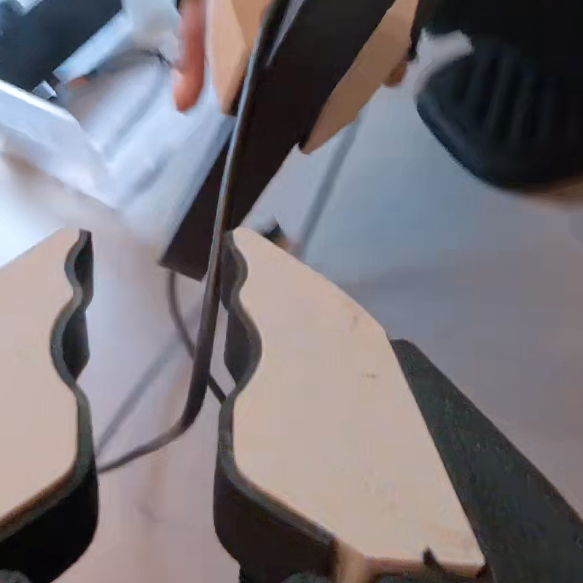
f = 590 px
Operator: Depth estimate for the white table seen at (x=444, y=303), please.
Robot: It's 39.4 centimeters away.
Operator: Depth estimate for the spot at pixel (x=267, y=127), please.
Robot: It's 19.6 centimeters away.
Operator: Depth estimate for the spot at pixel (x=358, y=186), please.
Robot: It's 44.0 centimeters away.
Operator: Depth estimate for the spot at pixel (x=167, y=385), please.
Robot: It's 35.4 centimeters away.
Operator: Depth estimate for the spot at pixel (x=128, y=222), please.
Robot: It's 41.6 centimeters away.
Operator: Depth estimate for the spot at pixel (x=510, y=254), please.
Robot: It's 41.4 centimeters away.
